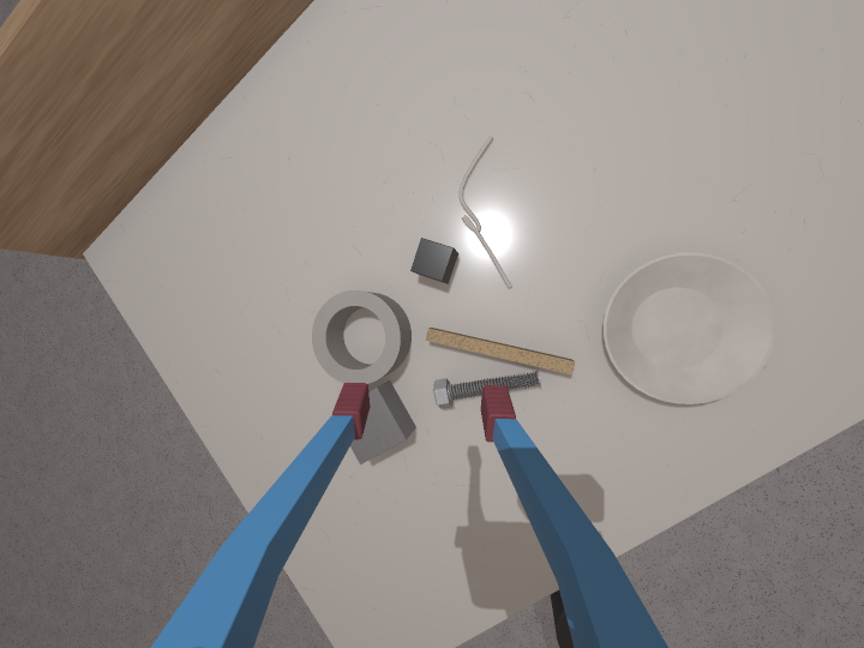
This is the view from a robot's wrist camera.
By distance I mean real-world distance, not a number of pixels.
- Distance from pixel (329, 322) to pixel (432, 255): 15 centimetres
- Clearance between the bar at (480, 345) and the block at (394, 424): 8 centimetres
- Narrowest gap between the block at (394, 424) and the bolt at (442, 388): 4 centimetres
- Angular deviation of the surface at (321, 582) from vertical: 90°
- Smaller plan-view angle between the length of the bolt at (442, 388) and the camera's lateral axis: 12°
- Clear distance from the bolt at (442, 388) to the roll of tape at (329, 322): 5 centimetres
